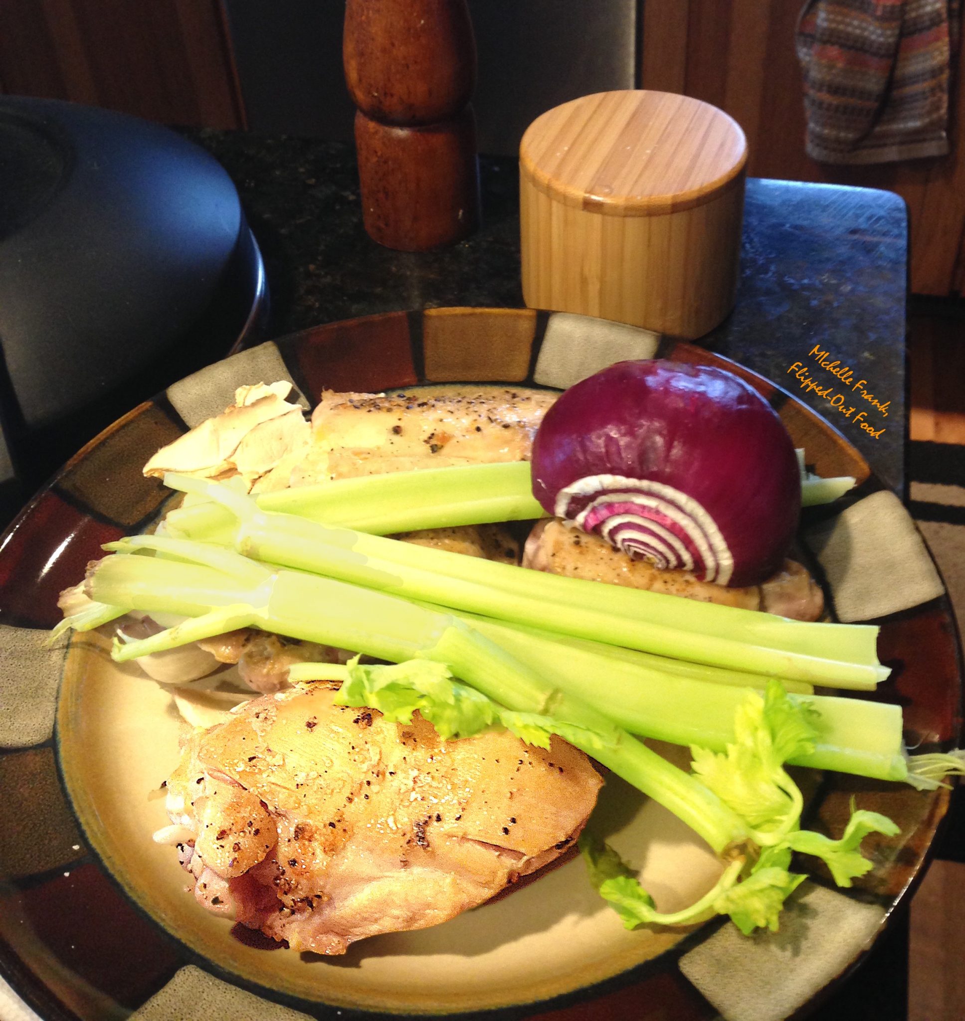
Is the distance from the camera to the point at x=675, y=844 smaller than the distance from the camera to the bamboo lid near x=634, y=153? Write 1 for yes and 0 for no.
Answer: 1
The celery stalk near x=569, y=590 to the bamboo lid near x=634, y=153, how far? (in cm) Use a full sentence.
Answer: The 3D distance between the celery stalk near x=569, y=590 and the bamboo lid near x=634, y=153 comes to 18.8cm.
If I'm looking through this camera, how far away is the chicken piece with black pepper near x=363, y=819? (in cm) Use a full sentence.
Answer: In this image, the depth of the chicken piece with black pepper near x=363, y=819 is roughly 39.5cm.
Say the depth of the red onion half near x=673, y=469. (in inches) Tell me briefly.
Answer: The red onion half near x=673, y=469 sits 15.9in from the camera.
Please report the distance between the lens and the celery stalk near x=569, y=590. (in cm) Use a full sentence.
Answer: The celery stalk near x=569, y=590 appears at a camera distance of 42.6cm.
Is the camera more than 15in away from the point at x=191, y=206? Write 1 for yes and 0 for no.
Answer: 1
